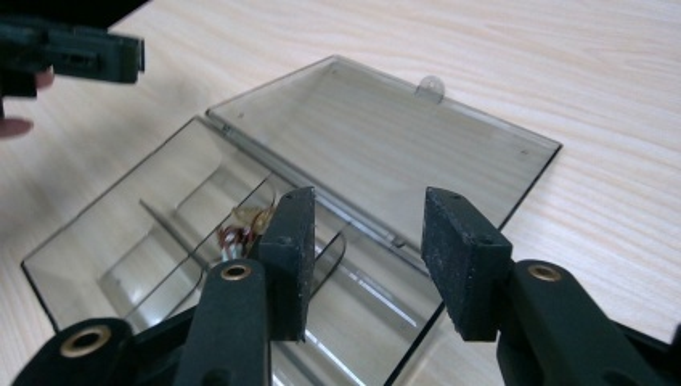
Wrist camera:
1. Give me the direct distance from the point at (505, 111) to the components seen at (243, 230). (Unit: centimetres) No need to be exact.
18 centimetres
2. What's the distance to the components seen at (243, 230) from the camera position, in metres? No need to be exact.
0.17 metres
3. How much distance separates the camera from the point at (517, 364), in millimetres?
65 millimetres
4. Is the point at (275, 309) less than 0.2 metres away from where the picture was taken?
yes
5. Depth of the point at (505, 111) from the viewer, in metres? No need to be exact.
0.23 metres
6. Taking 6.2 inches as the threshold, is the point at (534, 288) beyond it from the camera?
no
